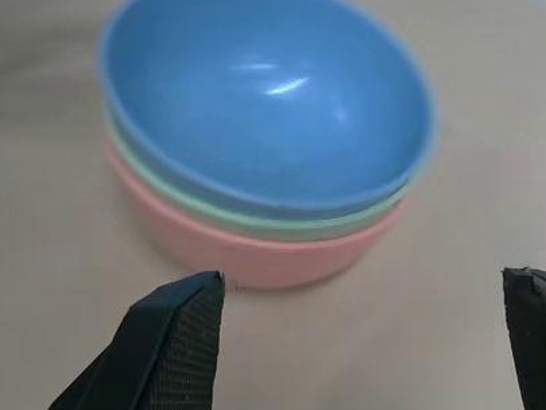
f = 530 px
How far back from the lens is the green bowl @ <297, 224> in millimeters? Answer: around 202 mm
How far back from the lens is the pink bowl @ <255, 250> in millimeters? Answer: around 210 mm
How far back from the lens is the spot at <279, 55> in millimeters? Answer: around 299 mm
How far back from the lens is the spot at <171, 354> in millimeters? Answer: around 71 mm
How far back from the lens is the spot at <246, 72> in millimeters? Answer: around 296 mm
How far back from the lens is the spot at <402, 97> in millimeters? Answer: around 274 mm
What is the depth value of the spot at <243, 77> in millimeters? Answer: around 296 mm
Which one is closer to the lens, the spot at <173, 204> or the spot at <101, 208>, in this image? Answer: the spot at <173, 204>
